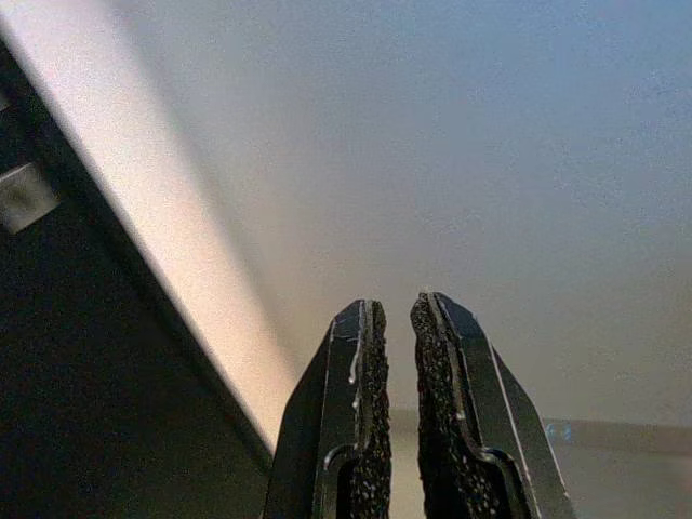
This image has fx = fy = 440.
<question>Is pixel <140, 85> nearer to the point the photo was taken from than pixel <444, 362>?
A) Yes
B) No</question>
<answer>B</answer>
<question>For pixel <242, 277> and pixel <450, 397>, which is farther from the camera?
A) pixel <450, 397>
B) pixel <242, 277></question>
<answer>B</answer>
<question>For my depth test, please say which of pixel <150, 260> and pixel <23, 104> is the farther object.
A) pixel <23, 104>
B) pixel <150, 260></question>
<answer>B</answer>
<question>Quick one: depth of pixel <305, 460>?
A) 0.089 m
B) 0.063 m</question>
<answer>B</answer>
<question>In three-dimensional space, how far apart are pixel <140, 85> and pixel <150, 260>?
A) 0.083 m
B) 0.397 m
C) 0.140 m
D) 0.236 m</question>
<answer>D</answer>
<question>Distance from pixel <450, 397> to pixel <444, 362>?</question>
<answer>0.007 m</answer>
